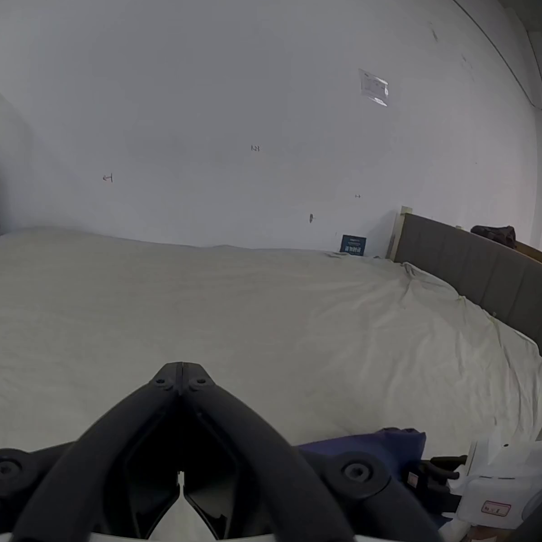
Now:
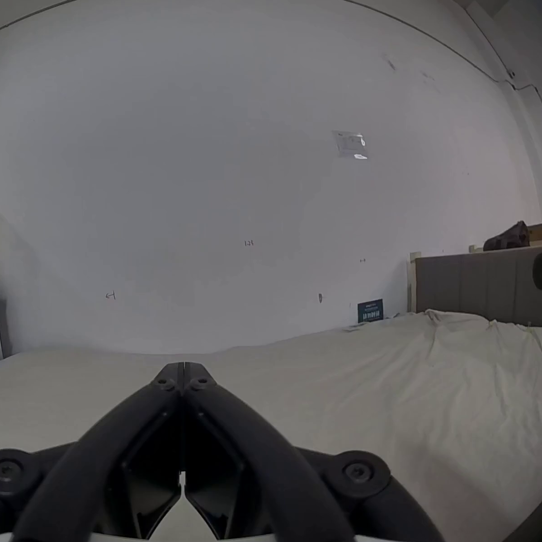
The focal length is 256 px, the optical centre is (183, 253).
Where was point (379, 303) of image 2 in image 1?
[363, 241]
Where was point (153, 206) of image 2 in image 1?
[165, 94]
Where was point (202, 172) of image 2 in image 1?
[221, 70]
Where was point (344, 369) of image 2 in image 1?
[325, 286]
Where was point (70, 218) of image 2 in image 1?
[75, 96]
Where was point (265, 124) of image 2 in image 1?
[295, 41]
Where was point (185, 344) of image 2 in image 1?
[175, 235]
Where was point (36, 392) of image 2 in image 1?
[29, 267]
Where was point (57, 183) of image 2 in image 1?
[65, 60]
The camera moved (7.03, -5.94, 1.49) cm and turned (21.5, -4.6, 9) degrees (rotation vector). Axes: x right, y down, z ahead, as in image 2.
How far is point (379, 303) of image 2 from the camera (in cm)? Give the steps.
In image 1: (363, 241)
Lens distortion: too large to triangulate
Estimated depth ~ 108.4 cm
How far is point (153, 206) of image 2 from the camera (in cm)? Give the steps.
In image 1: (165, 94)
Lens distortion: too large to triangulate
Estimated depth ~ 115.3 cm
